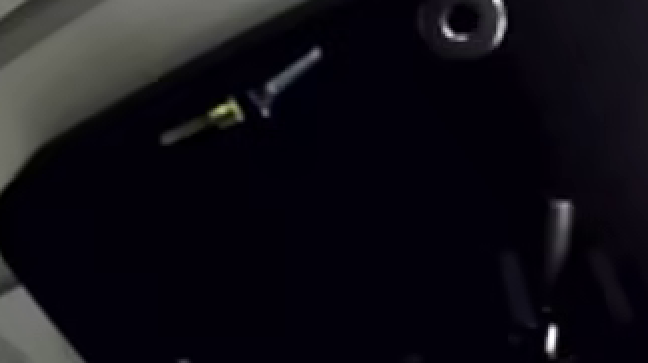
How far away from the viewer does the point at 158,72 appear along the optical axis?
16.4 centimetres

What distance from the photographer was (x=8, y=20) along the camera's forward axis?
0.539ft

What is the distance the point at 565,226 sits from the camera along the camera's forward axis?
16.5 cm

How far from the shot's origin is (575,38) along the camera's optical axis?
0.149 m

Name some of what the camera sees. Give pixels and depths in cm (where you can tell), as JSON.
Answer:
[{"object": "small screw", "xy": [288, 76], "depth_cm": 15.2}, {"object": "ring-shaped nut", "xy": [463, 16]}]

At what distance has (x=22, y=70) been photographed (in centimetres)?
16.5

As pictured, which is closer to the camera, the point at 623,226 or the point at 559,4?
the point at 559,4

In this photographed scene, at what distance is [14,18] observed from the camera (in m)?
0.164

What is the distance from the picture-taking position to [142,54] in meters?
0.162

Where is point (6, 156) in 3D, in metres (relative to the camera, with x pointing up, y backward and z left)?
(0.006, -0.175, 0.077)

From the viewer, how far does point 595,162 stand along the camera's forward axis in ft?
0.527

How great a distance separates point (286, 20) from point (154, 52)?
31mm

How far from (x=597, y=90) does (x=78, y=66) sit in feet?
0.371

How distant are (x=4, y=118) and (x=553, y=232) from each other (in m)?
0.130

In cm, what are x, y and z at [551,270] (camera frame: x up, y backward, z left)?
(-2.0, -16.9, -5.2)

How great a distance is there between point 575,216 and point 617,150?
0.018m
